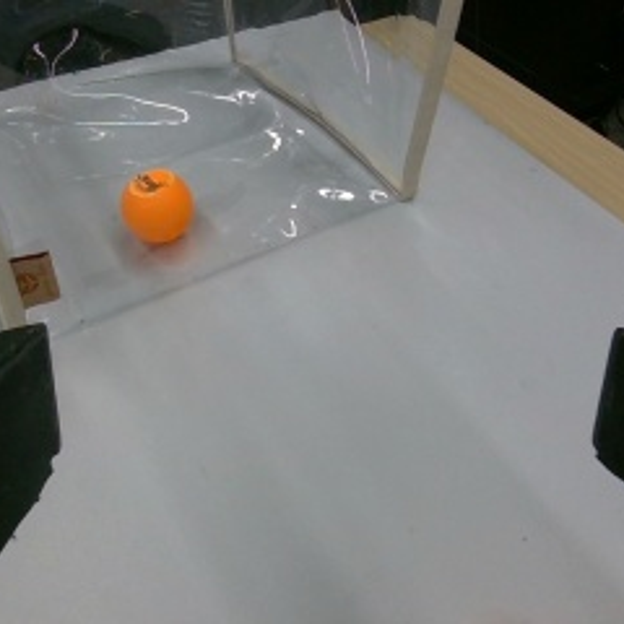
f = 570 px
how wide would u say the orange ball is
(Unit: millimetres) Tell me briefly.
Best guess: 36 millimetres.
In this picture, how far from the camera is the orange ball (millimetres)? Tell me briefly.
Maybe 298 millimetres.
